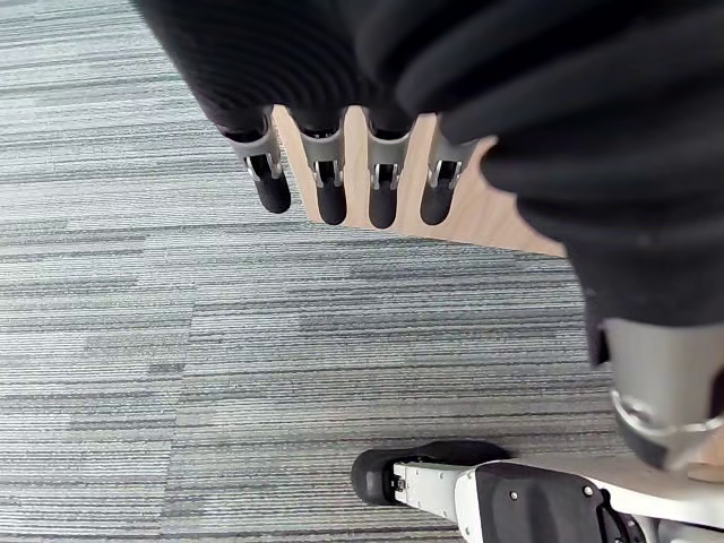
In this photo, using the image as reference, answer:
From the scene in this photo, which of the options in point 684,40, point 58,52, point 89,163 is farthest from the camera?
point 58,52

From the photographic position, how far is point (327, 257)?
0.516 m

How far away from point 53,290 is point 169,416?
26.7cm

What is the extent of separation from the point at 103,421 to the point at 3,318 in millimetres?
222

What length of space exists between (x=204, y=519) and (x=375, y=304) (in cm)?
32.9

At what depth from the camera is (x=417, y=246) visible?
0.521m

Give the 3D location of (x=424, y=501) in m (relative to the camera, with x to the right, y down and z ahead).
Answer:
(0.050, 0.211, 0.328)

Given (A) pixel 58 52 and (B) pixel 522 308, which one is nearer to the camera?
(B) pixel 522 308

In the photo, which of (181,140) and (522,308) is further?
(181,140)

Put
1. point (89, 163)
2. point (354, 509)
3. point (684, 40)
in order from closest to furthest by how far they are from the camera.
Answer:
point (684, 40), point (354, 509), point (89, 163)

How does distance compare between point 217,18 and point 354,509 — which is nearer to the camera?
point 217,18

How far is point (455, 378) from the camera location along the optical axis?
0.453 m

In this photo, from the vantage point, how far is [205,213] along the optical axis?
0.548m

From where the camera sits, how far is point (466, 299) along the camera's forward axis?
0.490 metres

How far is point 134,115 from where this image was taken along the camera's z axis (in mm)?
629

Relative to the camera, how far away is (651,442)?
2.76 inches

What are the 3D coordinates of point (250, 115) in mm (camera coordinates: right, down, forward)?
(-28, -37, 77)

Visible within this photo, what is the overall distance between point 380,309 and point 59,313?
45.8cm

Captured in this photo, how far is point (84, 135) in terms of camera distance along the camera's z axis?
612mm

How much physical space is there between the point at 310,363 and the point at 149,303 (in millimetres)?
252

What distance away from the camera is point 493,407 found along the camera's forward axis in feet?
1.446

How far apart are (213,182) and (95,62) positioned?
411mm

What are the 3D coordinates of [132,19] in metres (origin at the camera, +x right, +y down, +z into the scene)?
(-0.514, -0.559, 0.726)
